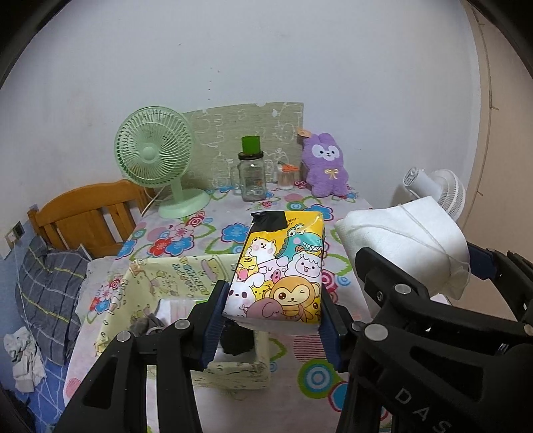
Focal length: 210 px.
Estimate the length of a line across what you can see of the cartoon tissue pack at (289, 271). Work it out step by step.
Physical size ≈ 4.7 cm
Edges: (235, 270), (321, 273)
Size in the image = √((321 - 235)² + (273 - 270)²) = 86 px
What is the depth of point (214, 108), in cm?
54.8
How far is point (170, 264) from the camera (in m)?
0.262
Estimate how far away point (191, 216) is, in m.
0.556
